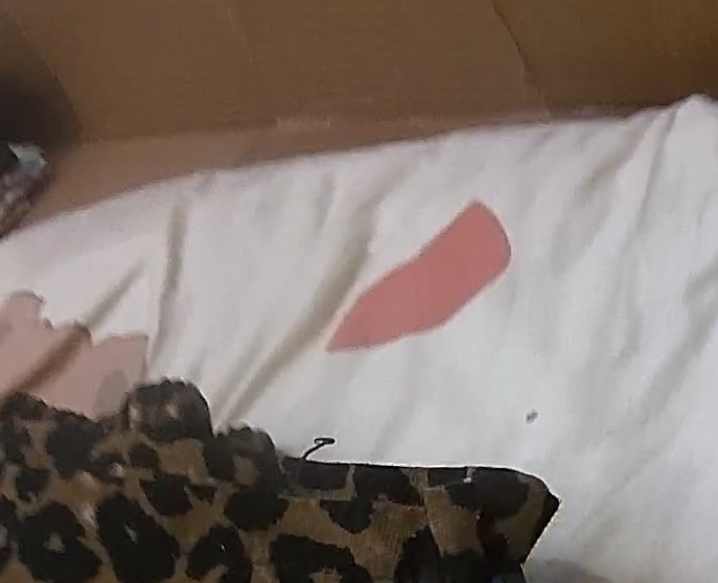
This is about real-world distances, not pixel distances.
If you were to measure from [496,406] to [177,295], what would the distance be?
0.618ft

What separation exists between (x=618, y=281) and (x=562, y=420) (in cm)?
5.6

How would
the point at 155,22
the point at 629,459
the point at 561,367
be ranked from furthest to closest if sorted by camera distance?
1. the point at 155,22
2. the point at 561,367
3. the point at 629,459

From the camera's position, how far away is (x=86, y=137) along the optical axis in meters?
0.75

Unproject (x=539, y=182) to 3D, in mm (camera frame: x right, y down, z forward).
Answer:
(71, -45, 307)

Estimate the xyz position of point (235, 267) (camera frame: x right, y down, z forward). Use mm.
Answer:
(-58, -12, 366)

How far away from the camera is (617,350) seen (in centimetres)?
22.9

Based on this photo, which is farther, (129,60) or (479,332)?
(129,60)

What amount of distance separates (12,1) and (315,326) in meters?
0.55

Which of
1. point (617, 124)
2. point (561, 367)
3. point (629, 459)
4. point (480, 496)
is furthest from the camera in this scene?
point (617, 124)

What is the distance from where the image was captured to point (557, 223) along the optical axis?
28.3 centimetres

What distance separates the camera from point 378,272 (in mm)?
317

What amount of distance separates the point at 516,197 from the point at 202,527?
0.20 m

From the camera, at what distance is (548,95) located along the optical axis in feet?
1.26

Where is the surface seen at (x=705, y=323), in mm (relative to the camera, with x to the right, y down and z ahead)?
(104, 8, 218)

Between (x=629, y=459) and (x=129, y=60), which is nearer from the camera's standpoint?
(x=629, y=459)

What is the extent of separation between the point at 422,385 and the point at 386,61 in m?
0.24

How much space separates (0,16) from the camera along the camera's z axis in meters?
0.68

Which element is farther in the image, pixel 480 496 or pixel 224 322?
pixel 224 322

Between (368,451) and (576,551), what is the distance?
8.2 cm

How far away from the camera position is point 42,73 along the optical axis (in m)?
0.71

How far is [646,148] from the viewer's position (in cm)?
28.9

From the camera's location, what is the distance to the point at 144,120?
0.66 m
